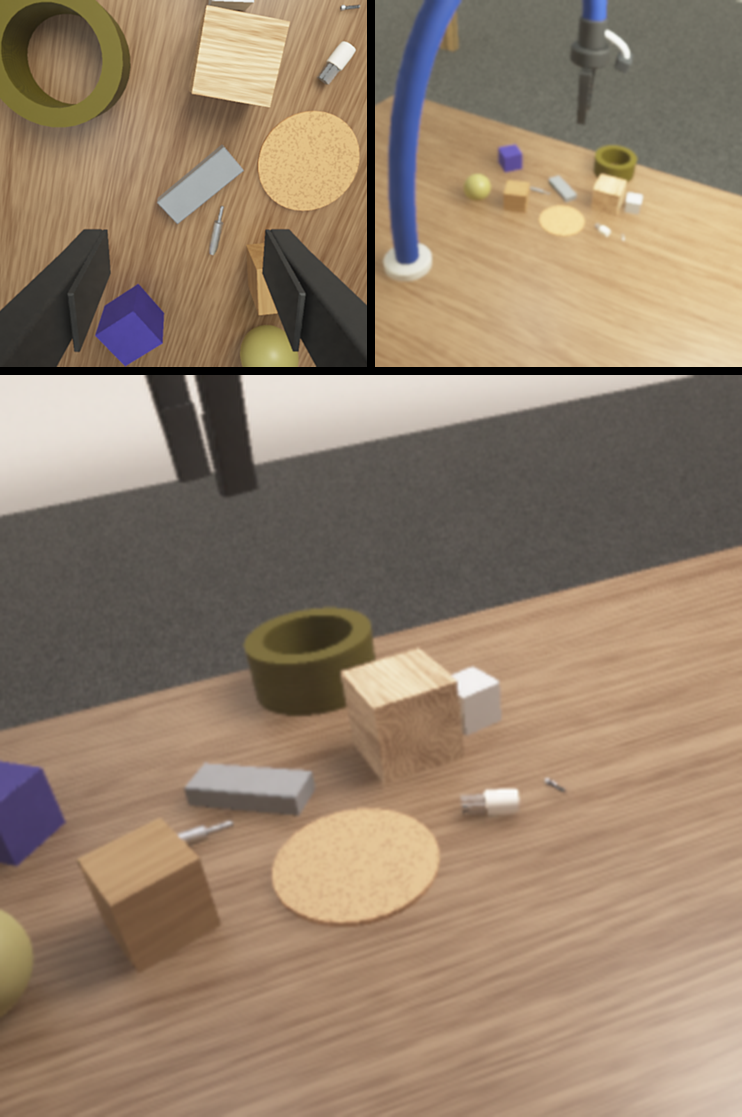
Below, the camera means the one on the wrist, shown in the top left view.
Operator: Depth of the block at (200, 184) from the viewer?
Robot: It's roughly 32.4cm from the lens.
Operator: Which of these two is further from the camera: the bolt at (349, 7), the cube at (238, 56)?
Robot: That's the bolt.
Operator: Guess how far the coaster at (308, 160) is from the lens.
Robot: 33.3cm, roughly.
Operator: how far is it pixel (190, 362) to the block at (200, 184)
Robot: Roughly 22.8cm.
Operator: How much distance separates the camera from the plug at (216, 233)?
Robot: The camera is 34.7cm from the plug at (216, 233).
